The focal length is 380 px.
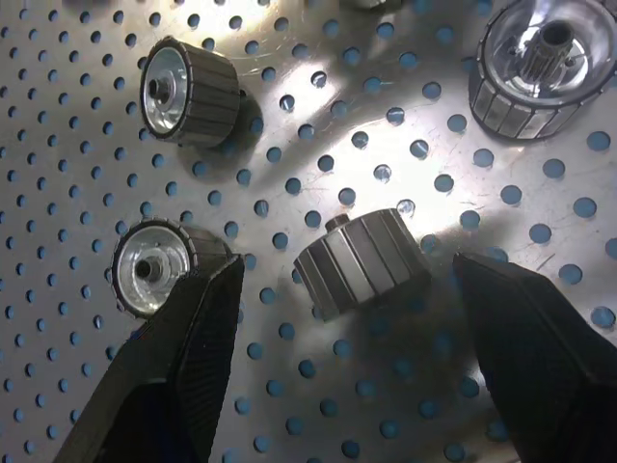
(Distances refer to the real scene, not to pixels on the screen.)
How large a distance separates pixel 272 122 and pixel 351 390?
0.103 m

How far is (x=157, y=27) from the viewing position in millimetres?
171

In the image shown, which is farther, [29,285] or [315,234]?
[29,285]

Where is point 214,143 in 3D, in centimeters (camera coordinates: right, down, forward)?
(-3.7, -3.5, 14.8)

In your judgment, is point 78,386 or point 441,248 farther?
point 78,386

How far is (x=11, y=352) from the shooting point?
0.596 feet

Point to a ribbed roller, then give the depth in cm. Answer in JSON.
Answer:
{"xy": [361, 261], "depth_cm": 10.4}

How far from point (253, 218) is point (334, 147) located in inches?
1.62

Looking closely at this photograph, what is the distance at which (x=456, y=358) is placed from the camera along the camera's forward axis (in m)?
0.121

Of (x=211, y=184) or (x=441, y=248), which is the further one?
(x=211, y=184)

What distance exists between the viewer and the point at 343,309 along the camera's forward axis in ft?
0.341

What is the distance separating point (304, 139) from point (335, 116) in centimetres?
1.5

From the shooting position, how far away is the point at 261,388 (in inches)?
5.54

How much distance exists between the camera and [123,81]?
178mm

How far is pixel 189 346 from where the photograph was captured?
0.213ft

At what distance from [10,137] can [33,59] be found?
0.042 meters

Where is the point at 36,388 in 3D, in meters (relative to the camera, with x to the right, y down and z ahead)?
(-0.128, 0.073, 0.175)

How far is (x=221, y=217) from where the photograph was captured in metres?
0.152
